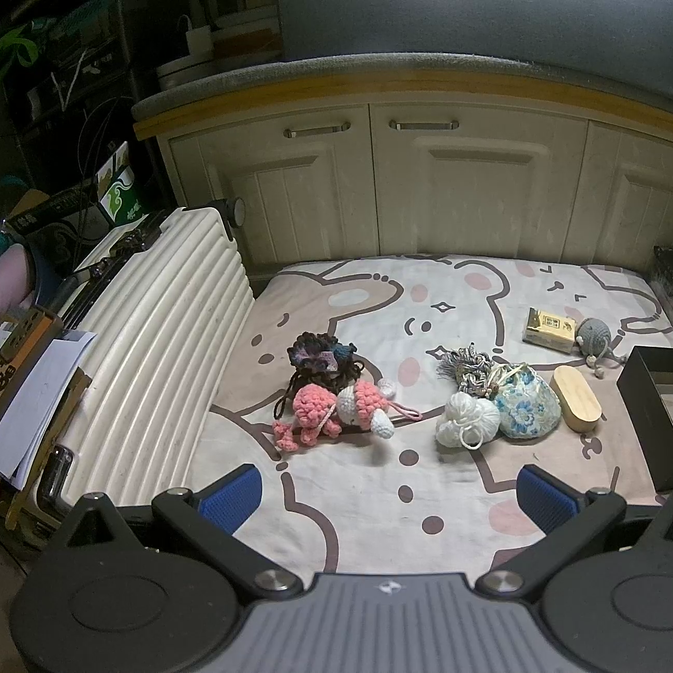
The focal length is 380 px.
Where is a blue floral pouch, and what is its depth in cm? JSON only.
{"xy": [527, 409], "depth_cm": 38.1}
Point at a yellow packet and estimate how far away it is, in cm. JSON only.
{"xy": [549, 329], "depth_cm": 47.1}
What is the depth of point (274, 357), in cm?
51.2
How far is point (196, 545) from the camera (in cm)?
6.7
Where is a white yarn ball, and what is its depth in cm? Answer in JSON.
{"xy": [468, 417], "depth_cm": 36.7}
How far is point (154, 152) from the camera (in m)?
0.491
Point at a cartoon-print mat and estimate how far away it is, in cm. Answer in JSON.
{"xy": [442, 311], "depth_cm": 54.7}
